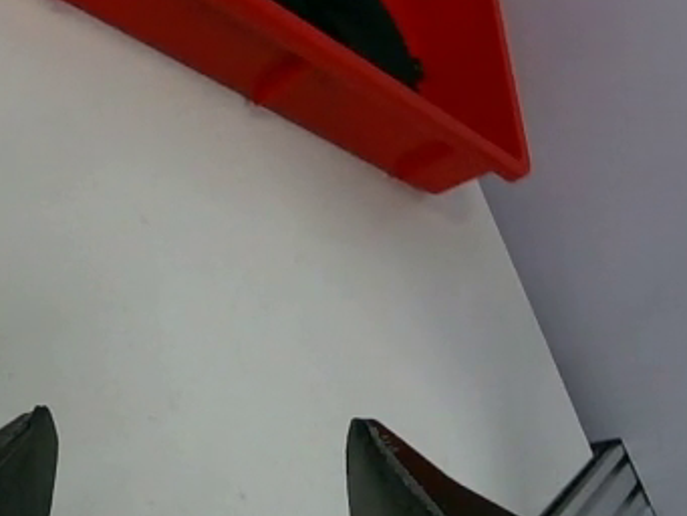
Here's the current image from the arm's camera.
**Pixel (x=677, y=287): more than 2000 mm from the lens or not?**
no

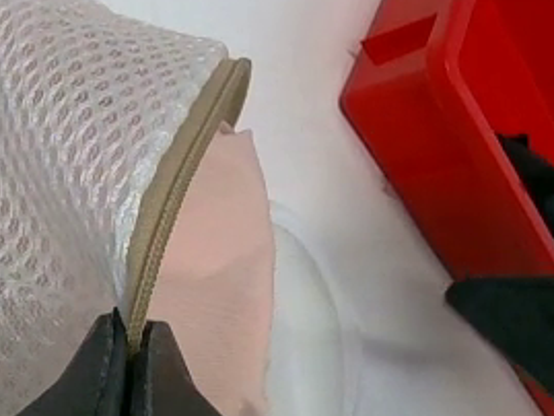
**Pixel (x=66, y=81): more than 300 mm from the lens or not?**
no

